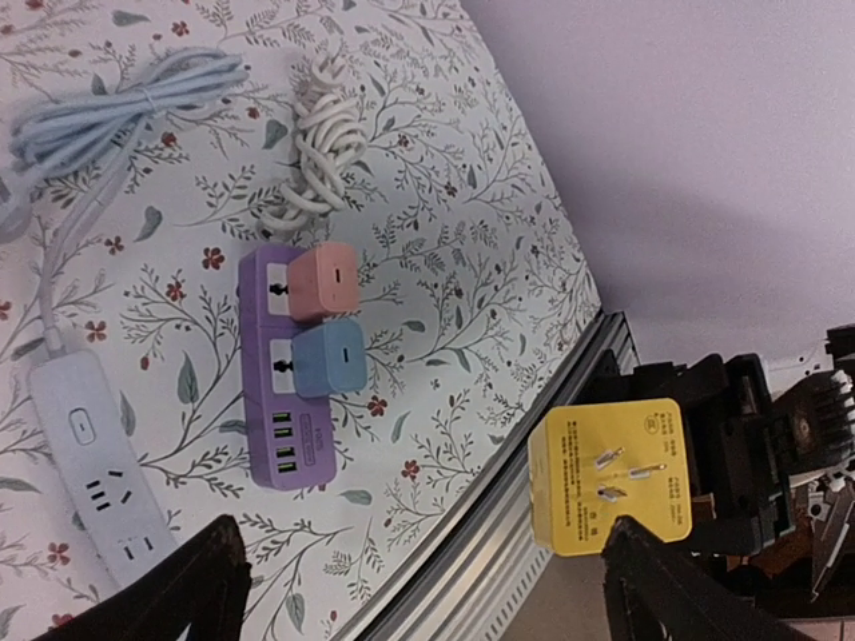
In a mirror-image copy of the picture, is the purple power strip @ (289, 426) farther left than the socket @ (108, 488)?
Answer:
Yes
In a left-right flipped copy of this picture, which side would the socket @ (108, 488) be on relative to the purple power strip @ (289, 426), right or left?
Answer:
Right
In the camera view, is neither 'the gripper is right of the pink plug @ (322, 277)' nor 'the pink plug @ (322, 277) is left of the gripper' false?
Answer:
Yes
